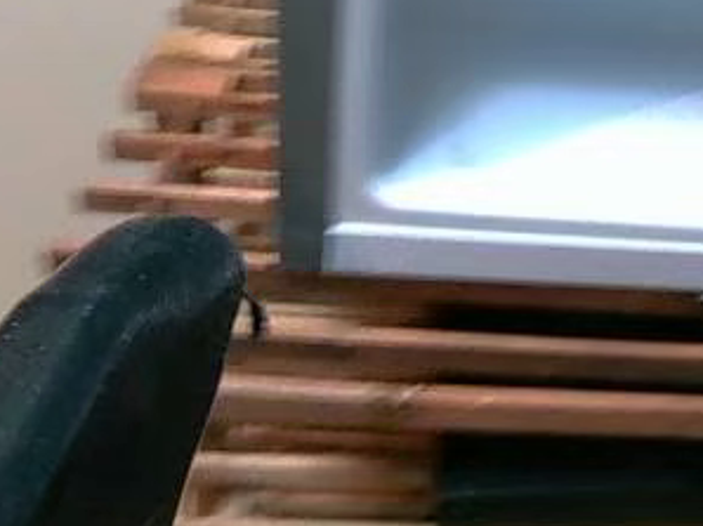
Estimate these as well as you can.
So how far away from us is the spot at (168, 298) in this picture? 3.2in
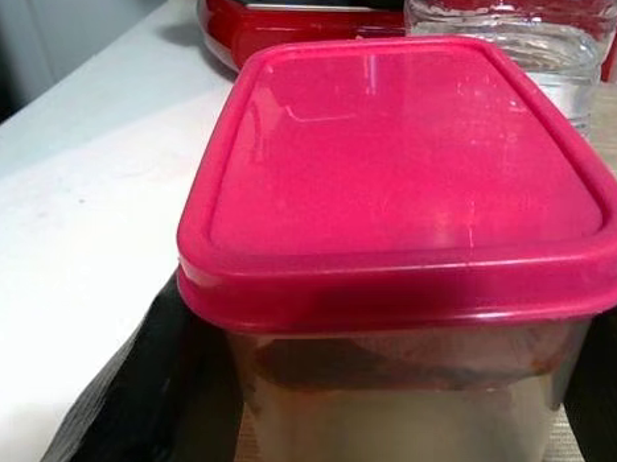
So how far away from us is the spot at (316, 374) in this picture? 2.9in
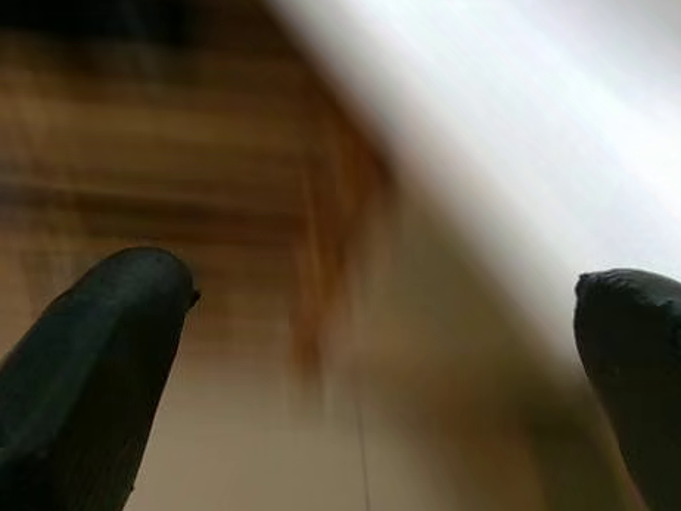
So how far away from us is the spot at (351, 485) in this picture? 34.9in
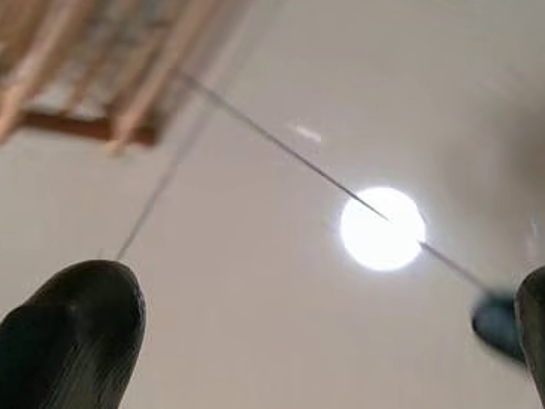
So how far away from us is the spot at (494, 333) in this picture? 25.3in
